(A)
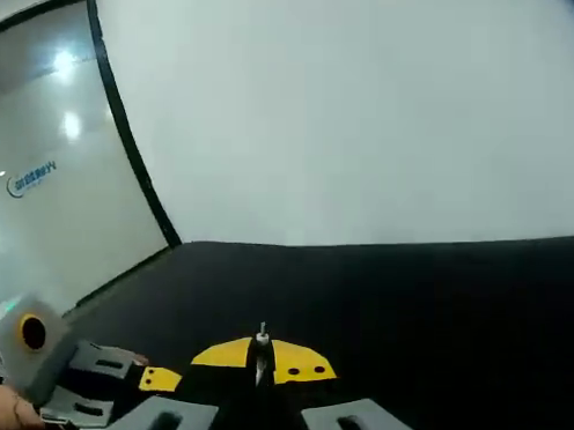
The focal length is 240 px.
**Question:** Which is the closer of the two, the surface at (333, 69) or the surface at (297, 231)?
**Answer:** the surface at (333, 69)

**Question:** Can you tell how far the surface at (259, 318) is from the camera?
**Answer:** 259 mm

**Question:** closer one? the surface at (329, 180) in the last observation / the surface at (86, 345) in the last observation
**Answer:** the surface at (86, 345) in the last observation

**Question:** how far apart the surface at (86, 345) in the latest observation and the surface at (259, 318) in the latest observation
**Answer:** 187 mm

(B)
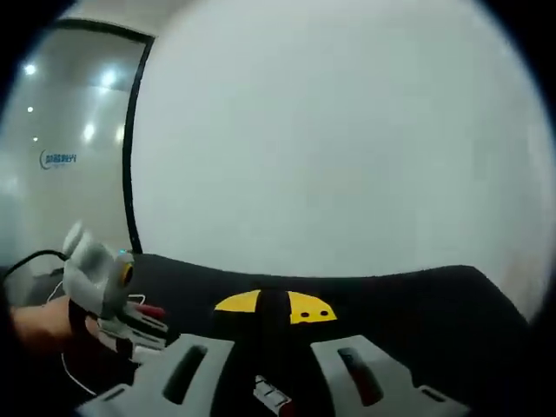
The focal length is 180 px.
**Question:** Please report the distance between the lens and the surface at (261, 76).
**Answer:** 372 mm

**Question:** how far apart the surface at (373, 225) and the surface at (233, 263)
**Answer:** 347 mm

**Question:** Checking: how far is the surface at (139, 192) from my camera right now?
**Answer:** 695 mm

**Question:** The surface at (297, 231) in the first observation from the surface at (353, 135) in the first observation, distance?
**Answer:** 199 mm

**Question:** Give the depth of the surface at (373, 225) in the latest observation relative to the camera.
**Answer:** 303 mm

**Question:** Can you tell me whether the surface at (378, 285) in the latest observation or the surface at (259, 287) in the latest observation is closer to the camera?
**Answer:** the surface at (378, 285) in the latest observation

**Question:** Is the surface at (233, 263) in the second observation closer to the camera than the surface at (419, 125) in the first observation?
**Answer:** no

